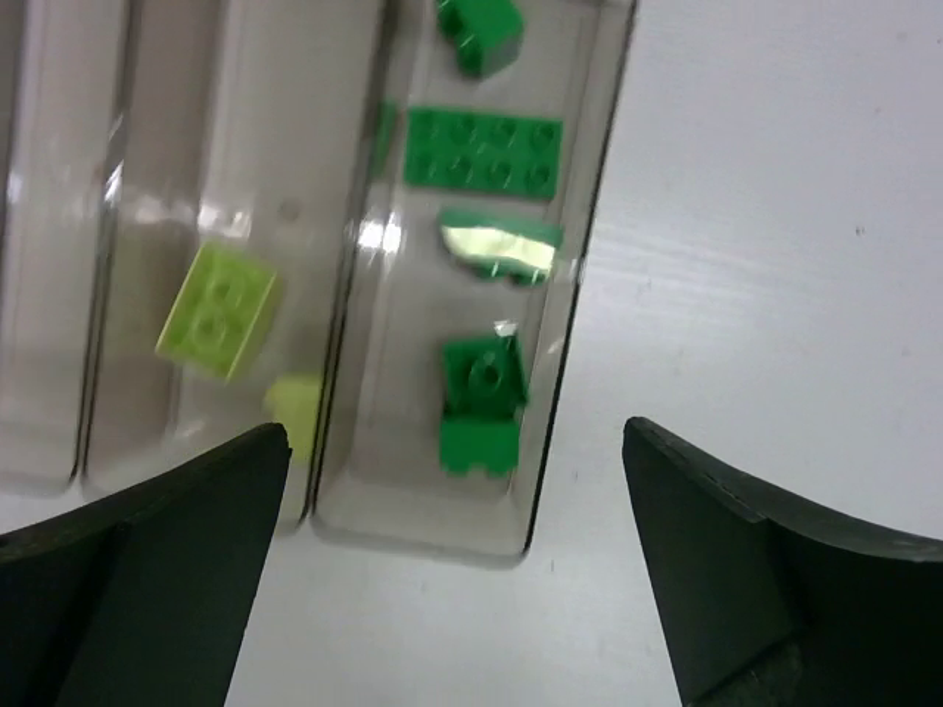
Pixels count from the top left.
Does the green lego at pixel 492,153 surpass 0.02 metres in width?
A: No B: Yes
B
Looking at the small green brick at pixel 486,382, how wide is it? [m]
0.032 metres
